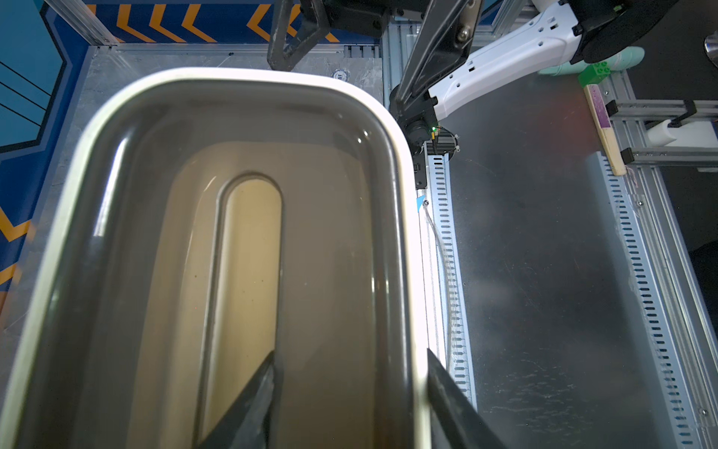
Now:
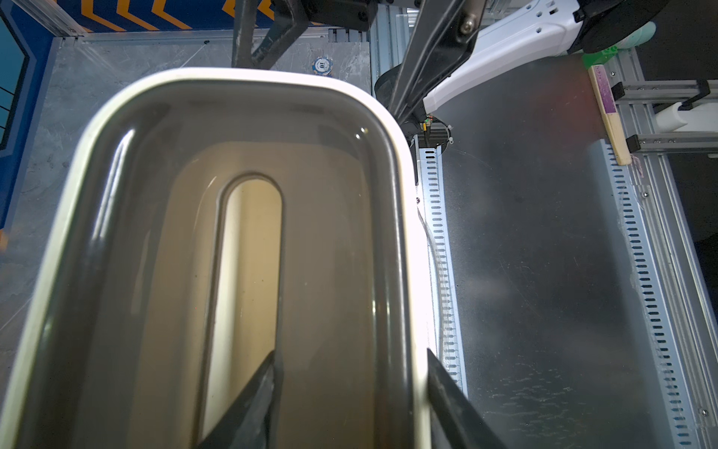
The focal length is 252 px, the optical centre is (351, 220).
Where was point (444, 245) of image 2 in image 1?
[452, 245]
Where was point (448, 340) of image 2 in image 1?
[455, 336]
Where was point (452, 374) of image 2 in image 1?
[460, 370]
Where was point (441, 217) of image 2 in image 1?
[449, 219]
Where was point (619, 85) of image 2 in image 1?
[613, 103]
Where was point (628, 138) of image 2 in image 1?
[623, 151]
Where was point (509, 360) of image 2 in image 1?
[515, 357]
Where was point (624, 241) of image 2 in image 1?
[621, 246]
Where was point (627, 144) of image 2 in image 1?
[622, 156]
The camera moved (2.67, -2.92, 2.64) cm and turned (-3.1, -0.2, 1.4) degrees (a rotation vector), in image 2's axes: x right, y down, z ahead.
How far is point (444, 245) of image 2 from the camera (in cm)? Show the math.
Match in image 1: (452, 245)
Lens distortion: small
Corrected for the turn = (452, 245) rotated by (3.1, 0.2, -1.4) degrees = (453, 229)
Disparity in y = 229 − 245 = -16 px
Pixels from centre = 229 − 220 = 9 px
Depth = (focal length × move down − pixels from centre × move ahead) ÷ disparity = (252 × (-2.92) − 9 × 2.64) ÷ (-16) = (-735.84 − 23.76) ÷ (-16) = -759.6 ÷ (-16) = 47.5 cm
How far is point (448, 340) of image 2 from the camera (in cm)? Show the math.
Match in image 1: (455, 336)
Lens distortion: small, but non-square pixels can throw off triangulation
Depth by eye ≈ 43.9 cm
